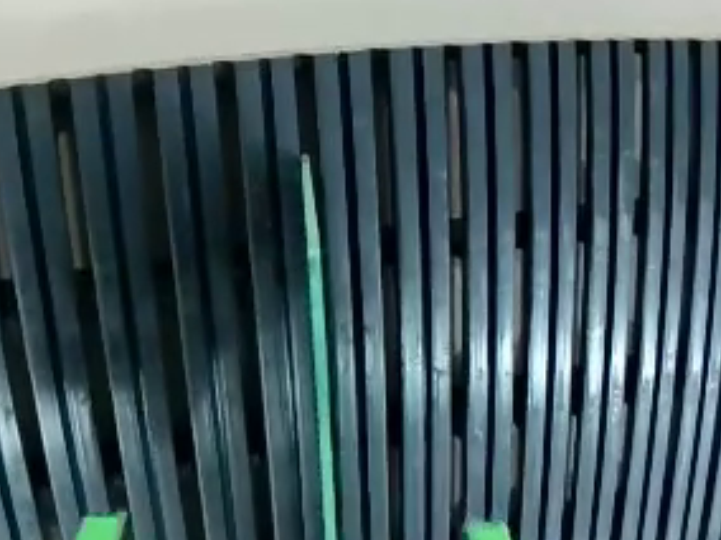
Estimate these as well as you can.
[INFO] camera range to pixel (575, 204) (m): 0.203
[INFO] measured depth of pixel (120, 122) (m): 0.168
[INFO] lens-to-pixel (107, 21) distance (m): 0.183
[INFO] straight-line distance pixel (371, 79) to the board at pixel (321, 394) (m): 0.067
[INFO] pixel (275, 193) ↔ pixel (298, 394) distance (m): 0.044
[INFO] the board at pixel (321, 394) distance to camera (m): 0.192
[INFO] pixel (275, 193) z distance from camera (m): 0.183
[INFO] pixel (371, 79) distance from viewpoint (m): 0.181
